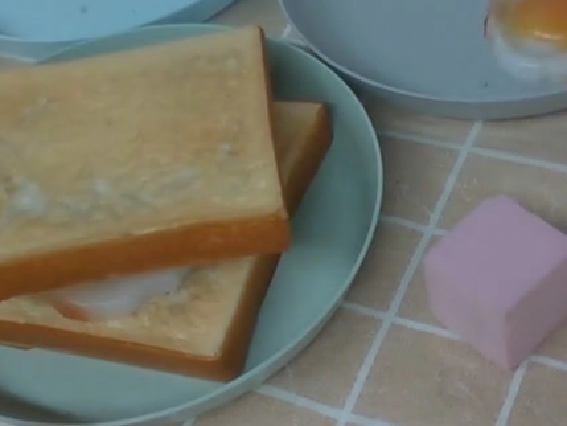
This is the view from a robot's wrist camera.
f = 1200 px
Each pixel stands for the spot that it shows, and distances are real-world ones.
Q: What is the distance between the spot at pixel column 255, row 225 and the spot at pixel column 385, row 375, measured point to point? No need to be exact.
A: around 0.07 m
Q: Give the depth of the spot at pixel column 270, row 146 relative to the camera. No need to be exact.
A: around 0.40 m
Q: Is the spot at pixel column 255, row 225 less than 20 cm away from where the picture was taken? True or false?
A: false
